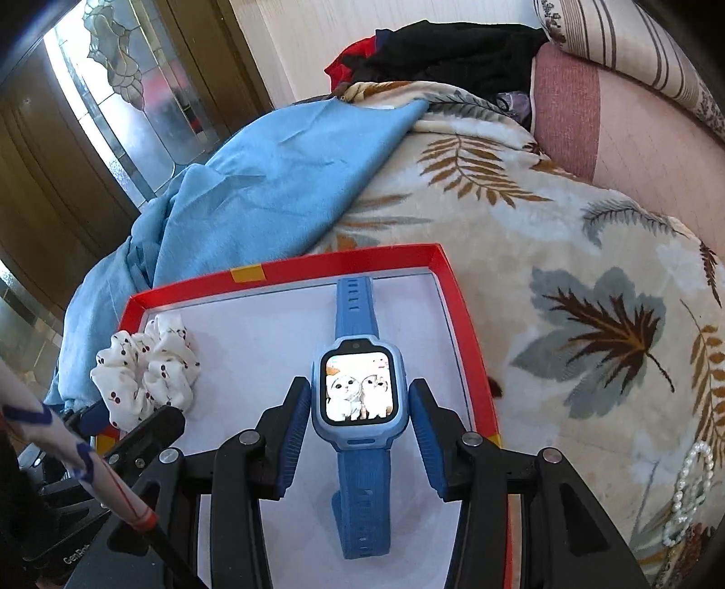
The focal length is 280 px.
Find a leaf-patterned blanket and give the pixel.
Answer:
(567, 272)

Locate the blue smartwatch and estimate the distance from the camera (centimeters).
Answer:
(358, 394), 11.0 centimeters

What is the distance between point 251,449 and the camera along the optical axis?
0.070 metres

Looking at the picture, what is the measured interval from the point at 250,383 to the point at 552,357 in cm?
19.5

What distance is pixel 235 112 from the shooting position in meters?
0.694

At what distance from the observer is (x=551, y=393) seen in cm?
13.4

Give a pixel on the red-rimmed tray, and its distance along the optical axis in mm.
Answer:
[454,292], 157 mm

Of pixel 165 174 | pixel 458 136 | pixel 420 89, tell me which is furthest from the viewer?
pixel 165 174

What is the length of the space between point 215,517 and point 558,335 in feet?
0.665

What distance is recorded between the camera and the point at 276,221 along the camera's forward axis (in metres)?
0.262

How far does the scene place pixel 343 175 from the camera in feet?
0.903

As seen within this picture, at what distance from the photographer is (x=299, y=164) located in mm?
328

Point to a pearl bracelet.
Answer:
(691, 490)

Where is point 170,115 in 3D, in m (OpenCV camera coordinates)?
(-0.563, -0.590, 0.529)

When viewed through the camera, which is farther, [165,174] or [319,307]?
[165,174]

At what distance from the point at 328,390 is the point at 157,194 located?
88.1 cm

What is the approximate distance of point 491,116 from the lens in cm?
29.6

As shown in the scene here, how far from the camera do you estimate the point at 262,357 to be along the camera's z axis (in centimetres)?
17.2

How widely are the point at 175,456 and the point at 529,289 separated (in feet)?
0.729

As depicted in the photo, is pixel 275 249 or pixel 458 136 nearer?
pixel 275 249

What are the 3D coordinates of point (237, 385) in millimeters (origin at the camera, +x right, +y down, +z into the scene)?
(-78, 47, 163)
